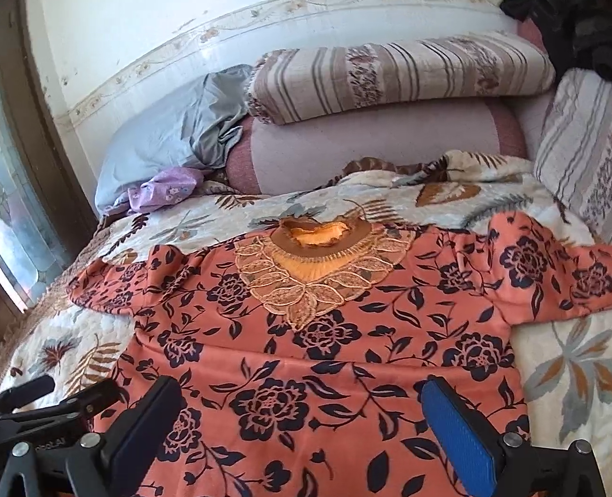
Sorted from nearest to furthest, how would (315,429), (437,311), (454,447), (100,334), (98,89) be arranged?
(454,447) < (315,429) < (437,311) < (100,334) < (98,89)

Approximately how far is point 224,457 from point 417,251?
1.164 ft

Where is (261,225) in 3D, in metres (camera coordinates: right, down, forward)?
(-0.088, -0.047, 0.582)

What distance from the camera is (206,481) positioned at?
0.18 metres

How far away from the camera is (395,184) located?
610 mm

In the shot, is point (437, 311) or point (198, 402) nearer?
point (198, 402)

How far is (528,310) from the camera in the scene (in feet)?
0.80

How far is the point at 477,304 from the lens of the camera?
279 mm

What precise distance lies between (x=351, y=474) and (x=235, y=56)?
1.07 meters

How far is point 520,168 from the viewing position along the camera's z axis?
542 mm

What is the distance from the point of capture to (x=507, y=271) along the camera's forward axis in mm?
289

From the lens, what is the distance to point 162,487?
17.5cm

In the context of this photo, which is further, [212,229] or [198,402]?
[212,229]

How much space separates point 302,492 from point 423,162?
0.66m

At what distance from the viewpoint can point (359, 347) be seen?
0.940 ft

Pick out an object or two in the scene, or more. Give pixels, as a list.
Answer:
- sleeve (579, 270)

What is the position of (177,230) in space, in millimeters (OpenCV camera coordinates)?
(-310, -51, 660)

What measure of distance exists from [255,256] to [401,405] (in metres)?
0.33
